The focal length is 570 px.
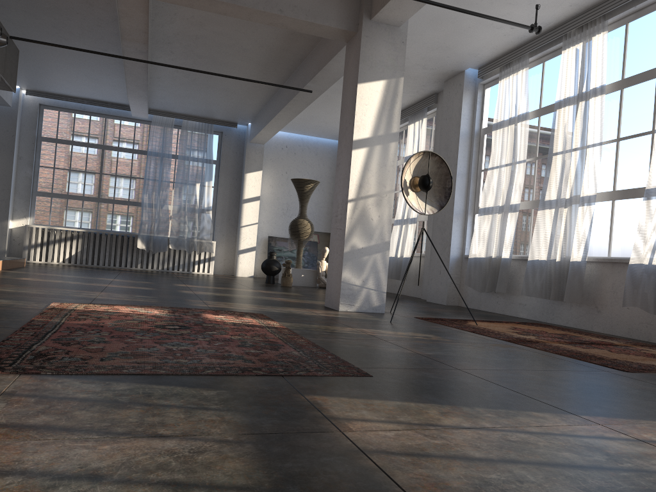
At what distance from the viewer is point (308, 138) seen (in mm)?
15702

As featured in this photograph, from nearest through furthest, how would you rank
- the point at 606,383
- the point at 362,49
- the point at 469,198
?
the point at 606,383, the point at 362,49, the point at 469,198

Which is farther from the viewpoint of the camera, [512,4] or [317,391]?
[512,4]

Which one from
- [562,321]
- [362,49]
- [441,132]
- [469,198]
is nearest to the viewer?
[362,49]

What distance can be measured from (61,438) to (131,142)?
1377 cm

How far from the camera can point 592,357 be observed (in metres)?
4.29

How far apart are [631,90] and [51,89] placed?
12.0m

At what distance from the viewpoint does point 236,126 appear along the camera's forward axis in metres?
14.7

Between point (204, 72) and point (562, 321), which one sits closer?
point (562, 321)

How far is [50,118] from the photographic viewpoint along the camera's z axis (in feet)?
44.3

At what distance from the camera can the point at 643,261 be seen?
19.3 ft

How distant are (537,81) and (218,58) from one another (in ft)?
17.8

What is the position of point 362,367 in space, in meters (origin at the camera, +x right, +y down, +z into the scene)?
(0.06, 0.60, 3.12)

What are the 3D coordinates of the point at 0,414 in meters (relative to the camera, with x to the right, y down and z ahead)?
(-1.11, 0.49, 1.79)

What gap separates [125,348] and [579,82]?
253 inches

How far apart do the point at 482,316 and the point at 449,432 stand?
5896 millimetres

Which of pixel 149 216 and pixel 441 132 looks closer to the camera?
pixel 441 132

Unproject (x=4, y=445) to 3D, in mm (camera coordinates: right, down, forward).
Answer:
(-934, 503, 1524)

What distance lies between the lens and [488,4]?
23.5ft

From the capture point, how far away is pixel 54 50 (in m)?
10.2

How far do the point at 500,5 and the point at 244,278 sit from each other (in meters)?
8.87

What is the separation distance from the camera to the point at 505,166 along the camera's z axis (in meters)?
8.70

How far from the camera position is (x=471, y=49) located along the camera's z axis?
8621mm
